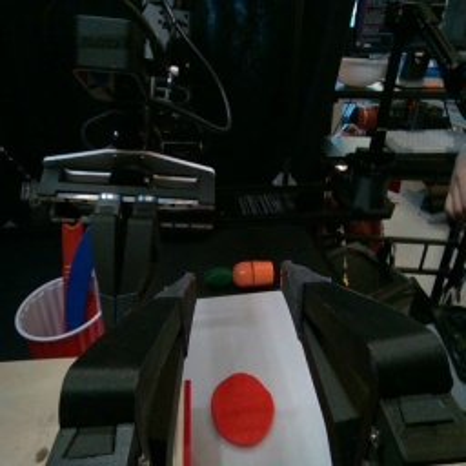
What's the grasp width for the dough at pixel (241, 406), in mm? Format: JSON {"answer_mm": 76}
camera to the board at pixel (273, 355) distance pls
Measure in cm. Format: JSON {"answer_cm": 41.8}
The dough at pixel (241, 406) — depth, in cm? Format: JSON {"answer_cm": 34.7}
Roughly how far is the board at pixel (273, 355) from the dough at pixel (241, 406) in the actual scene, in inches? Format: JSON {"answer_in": 3.6}
